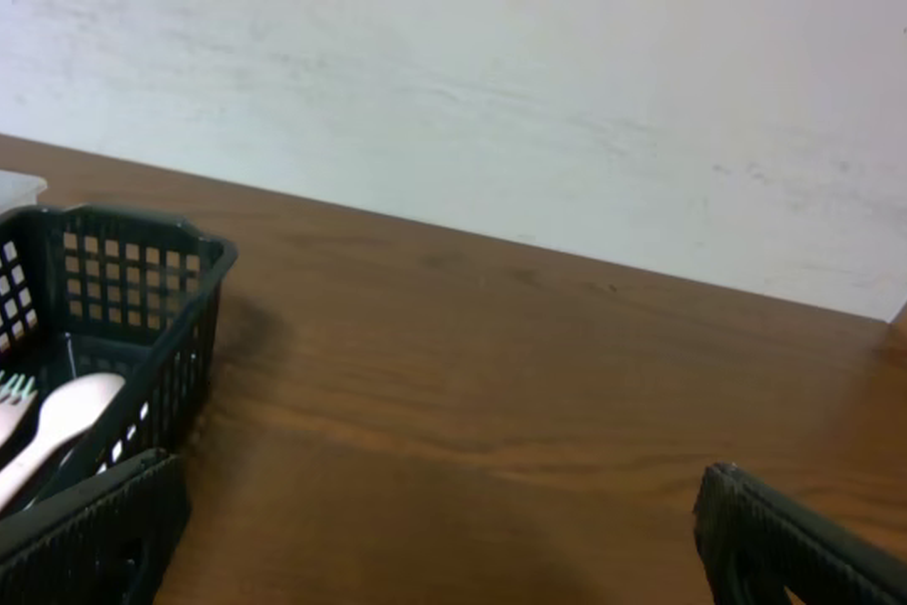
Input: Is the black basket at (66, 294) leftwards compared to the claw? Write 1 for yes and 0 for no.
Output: 1
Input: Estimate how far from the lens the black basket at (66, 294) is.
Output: About 332 mm
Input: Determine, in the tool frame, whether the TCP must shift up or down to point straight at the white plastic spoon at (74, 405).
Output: Down
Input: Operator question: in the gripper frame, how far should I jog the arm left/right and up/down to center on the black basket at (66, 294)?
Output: Left: 229 mm and down: 64 mm
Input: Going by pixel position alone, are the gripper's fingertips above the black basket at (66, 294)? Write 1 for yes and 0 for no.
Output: 0
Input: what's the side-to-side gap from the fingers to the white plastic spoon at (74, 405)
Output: Left: 192 mm
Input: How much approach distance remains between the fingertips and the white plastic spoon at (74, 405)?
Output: About 163 mm
